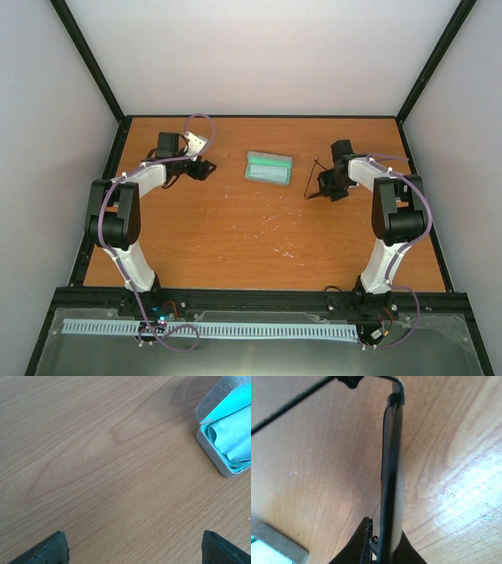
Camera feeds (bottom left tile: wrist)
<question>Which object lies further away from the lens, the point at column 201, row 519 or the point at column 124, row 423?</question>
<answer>point at column 124, row 423</answer>
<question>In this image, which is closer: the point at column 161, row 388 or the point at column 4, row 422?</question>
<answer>point at column 4, row 422</answer>
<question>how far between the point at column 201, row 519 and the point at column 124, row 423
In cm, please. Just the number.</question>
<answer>13.3</answer>
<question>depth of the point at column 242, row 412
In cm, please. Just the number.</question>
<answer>21.5</answer>
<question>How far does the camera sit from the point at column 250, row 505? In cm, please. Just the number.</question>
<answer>19.2</answer>
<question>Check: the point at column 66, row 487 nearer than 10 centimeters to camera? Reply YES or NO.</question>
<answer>NO.</answer>
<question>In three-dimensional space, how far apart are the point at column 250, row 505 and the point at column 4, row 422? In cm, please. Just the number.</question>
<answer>27.7</answer>
